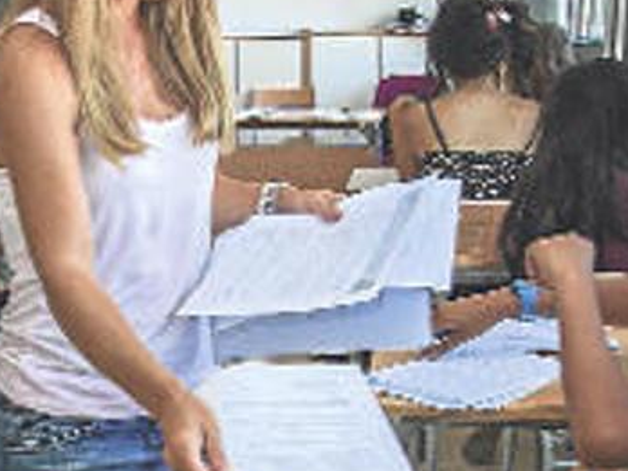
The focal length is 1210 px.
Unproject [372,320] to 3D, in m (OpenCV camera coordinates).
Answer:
(0.05, 0.08, 1.18)

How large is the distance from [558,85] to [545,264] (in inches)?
50.1

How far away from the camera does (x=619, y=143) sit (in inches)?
108

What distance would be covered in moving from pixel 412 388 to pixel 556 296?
12.3 inches

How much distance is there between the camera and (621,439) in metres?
1.55

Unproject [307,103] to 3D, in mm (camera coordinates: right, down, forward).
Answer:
(-58, -697, 6577)

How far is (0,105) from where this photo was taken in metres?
1.06

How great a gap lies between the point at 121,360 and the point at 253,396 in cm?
15

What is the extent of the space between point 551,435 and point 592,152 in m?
0.66

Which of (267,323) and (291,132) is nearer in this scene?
(267,323)

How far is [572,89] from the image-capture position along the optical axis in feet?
9.07

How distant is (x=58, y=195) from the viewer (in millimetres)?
1027

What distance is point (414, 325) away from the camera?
1.20 meters

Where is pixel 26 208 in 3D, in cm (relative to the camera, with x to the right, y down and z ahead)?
(-25, -2, 104)

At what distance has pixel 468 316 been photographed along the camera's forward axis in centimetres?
213

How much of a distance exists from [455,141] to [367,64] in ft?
15.5

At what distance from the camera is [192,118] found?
1.19 m

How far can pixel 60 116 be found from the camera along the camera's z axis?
1048mm

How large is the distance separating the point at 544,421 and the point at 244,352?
811mm
